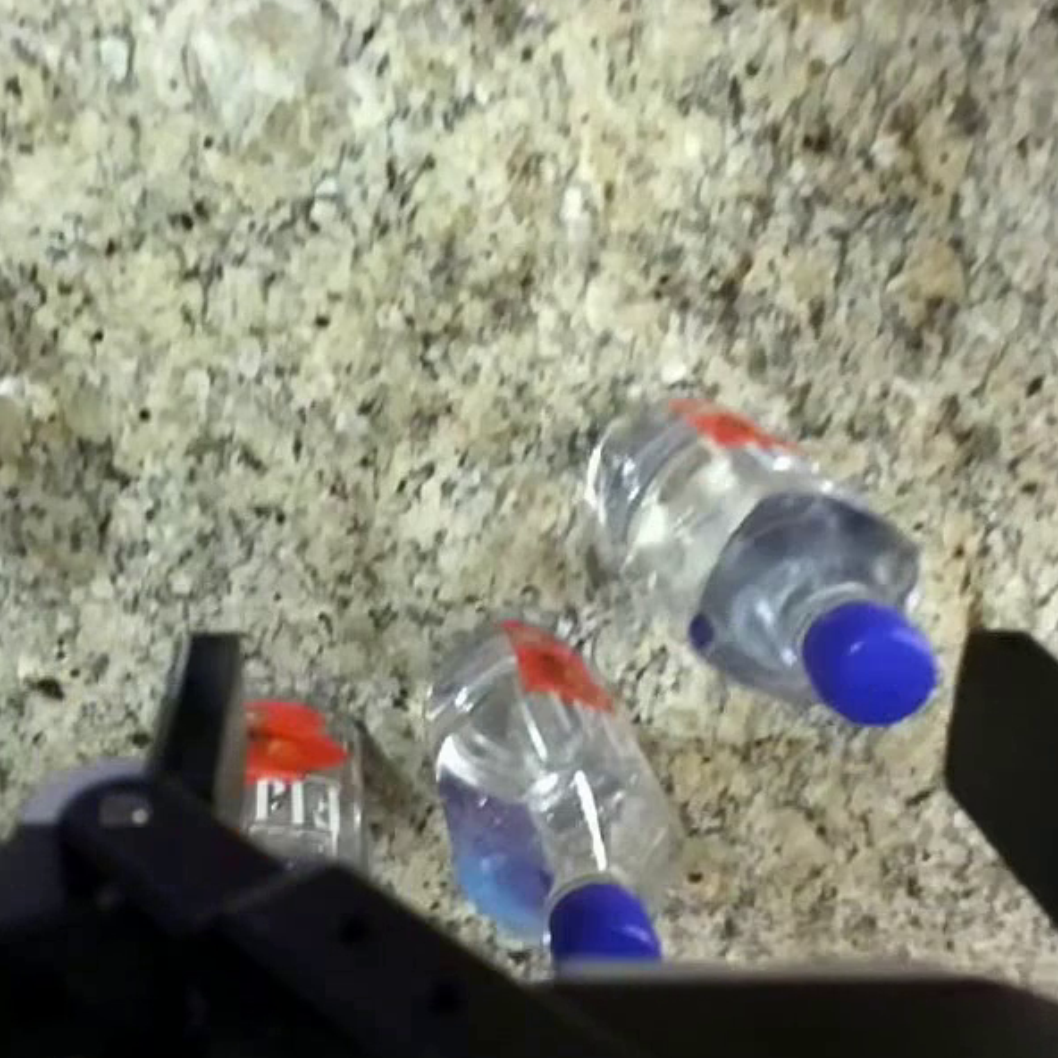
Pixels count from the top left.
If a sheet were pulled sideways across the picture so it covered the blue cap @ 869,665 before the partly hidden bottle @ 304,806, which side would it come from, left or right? right
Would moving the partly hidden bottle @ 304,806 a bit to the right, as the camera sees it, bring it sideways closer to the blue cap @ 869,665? yes
